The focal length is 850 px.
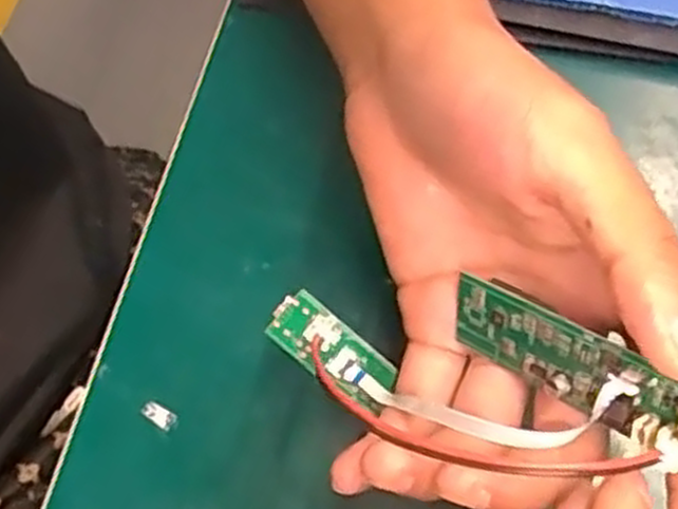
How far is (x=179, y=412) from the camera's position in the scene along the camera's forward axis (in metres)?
0.283

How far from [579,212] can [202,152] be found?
17.4 cm

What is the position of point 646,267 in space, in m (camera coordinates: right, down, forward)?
(0.065, 0.003, 0.174)

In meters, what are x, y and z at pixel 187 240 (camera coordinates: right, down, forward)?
(-0.053, -0.005, 0.307)

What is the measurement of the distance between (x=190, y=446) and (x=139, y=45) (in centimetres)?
130.2

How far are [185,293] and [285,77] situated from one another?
0.088 meters

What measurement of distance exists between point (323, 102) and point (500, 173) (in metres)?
0.126

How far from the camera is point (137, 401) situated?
28.6cm

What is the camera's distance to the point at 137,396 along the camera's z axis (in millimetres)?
286

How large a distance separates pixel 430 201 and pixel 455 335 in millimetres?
38

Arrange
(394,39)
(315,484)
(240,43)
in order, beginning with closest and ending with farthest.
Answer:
(394,39) < (315,484) < (240,43)

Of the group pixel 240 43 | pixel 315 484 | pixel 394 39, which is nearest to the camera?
pixel 394 39

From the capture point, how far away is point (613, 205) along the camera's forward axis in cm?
17.8

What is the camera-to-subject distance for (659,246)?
173 millimetres

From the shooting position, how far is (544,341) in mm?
207

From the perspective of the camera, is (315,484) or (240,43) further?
(240,43)

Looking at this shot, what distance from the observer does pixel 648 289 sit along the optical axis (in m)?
0.172

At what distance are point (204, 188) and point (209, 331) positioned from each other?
0.181 feet

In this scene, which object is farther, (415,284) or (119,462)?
(119,462)

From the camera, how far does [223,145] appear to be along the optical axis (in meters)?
0.318

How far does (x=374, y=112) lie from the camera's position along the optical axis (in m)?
0.241

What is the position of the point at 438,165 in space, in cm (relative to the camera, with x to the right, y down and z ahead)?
(2.7, -2.3, 22.0)
